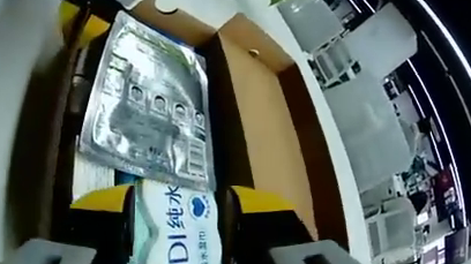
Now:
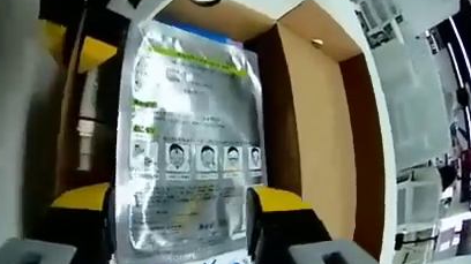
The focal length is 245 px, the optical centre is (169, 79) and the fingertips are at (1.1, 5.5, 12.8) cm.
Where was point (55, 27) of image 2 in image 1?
[73, 6]
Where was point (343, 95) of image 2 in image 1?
[283, 100]
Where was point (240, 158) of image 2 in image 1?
[186, 114]
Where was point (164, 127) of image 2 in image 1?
[130, 74]
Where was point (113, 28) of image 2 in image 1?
[108, 11]
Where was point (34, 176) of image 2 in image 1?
[26, 127]
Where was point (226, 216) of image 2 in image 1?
[174, 153]
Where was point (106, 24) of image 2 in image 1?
[105, 8]
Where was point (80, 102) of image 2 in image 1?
[76, 64]
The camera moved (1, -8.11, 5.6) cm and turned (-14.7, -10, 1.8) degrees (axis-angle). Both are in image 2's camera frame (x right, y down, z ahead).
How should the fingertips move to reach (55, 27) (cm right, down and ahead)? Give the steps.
Match in image 1: (73, 6)
Lens distortion: noticeable, but triangulation still works here
Corrected for the turn = (73, 6) rotated by (14.7, 10, -1.8) degrees = (108, -61)
Shift in y = -61 - 27 = -88 px
Pixels from centre = -61 - 79 = -140 px
Depth = (focal length * move down - pixels from centre * move ahead) / shift = (245 * (-8.11) - (-140) * 5.6) / (-88) = (-1986.95 - (-784)) / (-88) = -1202.95 / (-88) = 13.7 cm
Right of the camera ≈ -7.0 cm
Down from the camera ≈ -3.3 cm
From the fingertips = (right, down, depth) - fingertips = (-7.0, -3.3, 13.7) - (1.1, 5.5, 12.8) = (-8.1, -8.8, 0.9) cm
Would closing now pinch that exact spot? no
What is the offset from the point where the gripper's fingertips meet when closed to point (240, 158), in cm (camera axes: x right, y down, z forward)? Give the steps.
Match in image 1: (186, 114)
Lens distortion: small
Corrected for the turn = (186, 114) rotated by (14.7, 10, -1.8) degrees = (230, 49)
Shift in y = 49 - 158 = -109 px
Pixels from centre = 49 - 79 = -30 px
Depth = (focal length * move down - pixels from centre * move ahead) / shift = (245 * (-8.11) - (-30) * 5.6) / (-109) = (-1986.95 - (-168)) / (-109) = -1818.95 / (-109) = 16.7 cm
Right of the camera ≈ 5.1 cm
Down from the camera ≈ 5.8 cm
From the fingertips = (right, down, depth) - fingertips = (5.1, 5.8, 16.7) - (1.1, 5.5, 12.8) = (4.0, 0.3, 3.9) cm
Would closing now pinch that exact spot? no
